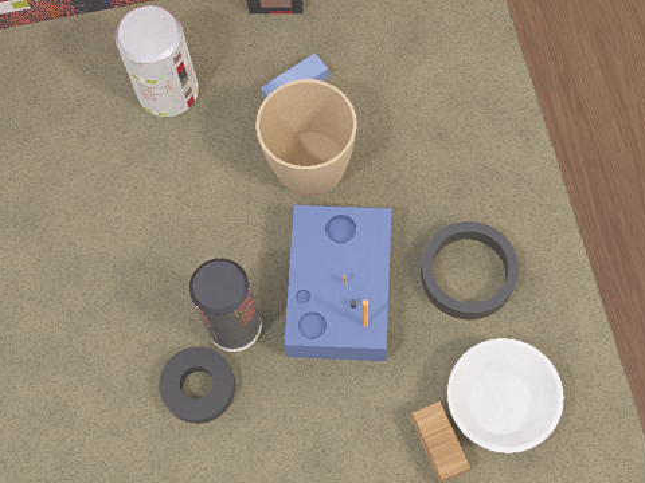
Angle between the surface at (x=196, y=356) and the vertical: 90 degrees
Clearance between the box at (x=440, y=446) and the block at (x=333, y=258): 62 millimeters
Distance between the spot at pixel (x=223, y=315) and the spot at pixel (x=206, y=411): 126 millimeters
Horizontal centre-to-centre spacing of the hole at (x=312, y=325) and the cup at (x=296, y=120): 191 millimeters
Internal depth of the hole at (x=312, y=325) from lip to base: 9 millimeters
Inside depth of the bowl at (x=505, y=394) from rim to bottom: 35 millimeters
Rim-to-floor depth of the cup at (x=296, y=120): 88 millimeters
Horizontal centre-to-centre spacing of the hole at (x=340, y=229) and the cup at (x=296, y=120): 98 millimeters
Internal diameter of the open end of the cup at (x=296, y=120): 92 millimeters
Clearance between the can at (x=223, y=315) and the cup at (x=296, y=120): 118 millimeters
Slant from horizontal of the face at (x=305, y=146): 0 degrees
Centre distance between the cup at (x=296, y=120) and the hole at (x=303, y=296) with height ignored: 162 millimeters
